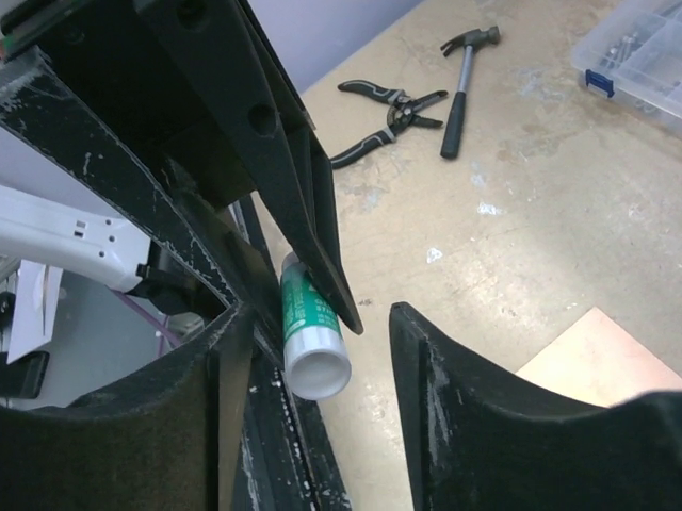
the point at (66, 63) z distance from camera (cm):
12.1
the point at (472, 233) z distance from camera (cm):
47.0
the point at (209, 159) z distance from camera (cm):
16.5
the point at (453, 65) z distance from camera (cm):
56.0
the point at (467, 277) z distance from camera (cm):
45.6
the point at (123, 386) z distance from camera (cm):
8.0
